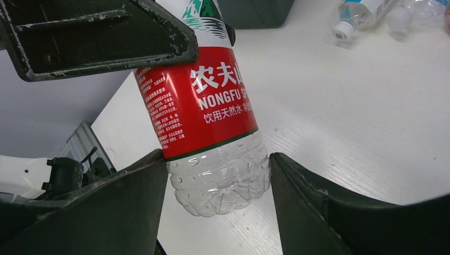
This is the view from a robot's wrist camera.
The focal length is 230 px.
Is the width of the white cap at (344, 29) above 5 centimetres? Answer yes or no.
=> no
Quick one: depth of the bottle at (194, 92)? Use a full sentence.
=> The depth of the bottle at (194, 92) is 11.4 centimetres.
